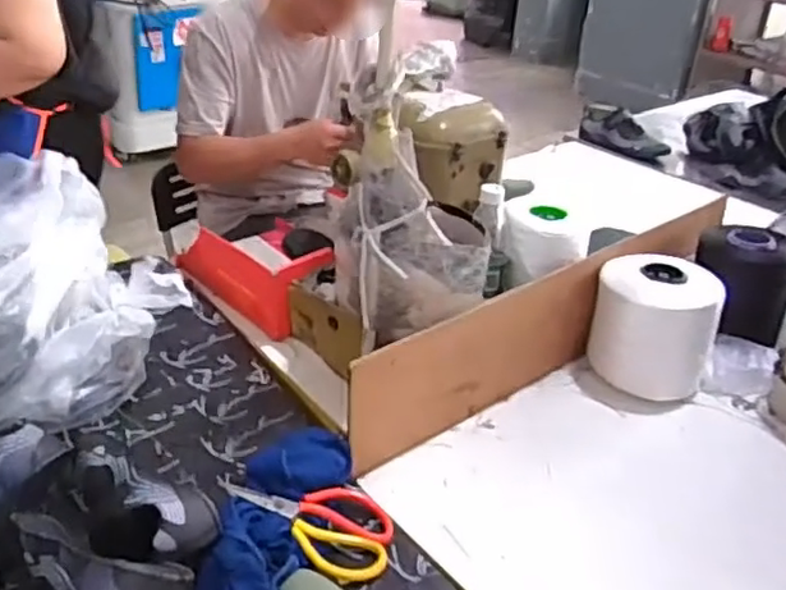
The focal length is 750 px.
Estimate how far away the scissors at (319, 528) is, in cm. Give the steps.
Edges: (228, 483), (346, 585)
True size across the line of sight ≈ 16.5 cm
Size in the image = sqrt((346 - 228)^2 + (585 - 483)^2) = 156 px
Distance = focal length * true size / size in the image = 750 * 16.5 / 156 = 79.3 cm
